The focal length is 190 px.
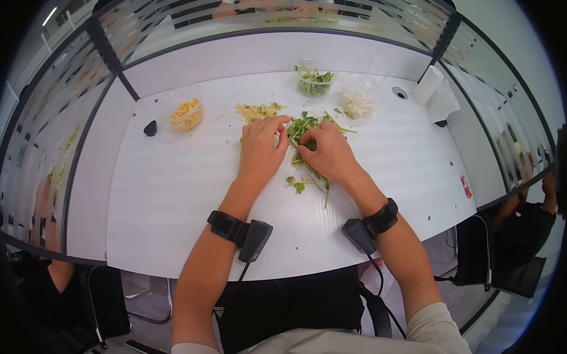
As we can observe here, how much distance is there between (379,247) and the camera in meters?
0.292

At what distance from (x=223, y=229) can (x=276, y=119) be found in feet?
0.651

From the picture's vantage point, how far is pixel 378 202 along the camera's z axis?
27.3 cm

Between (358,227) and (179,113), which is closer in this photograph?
(358,227)

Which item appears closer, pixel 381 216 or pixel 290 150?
pixel 381 216

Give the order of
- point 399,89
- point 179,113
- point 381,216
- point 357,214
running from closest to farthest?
point 381,216 < point 357,214 < point 179,113 < point 399,89

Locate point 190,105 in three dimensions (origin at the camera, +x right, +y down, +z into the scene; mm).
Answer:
(-212, -162, 374)

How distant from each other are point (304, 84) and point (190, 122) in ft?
0.933

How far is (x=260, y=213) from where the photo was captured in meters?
0.333

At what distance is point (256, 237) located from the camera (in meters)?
0.278

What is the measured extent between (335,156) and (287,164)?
10.5cm

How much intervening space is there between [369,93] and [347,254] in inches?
16.18

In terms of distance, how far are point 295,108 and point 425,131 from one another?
366mm

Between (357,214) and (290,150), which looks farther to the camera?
(290,150)

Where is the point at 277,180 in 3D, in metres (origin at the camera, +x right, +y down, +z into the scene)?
(-0.011, 0.007, 0.354)

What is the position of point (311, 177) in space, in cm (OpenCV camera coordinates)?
(5.2, 0.1, 35.7)

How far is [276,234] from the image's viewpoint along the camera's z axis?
1.044 feet

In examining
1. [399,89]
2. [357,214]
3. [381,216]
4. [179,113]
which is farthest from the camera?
[399,89]

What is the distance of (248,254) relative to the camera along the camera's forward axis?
0.275m

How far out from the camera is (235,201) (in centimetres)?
29.1

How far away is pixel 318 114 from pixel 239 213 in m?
0.281

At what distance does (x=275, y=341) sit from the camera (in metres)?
0.290

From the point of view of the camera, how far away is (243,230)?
0.926 feet
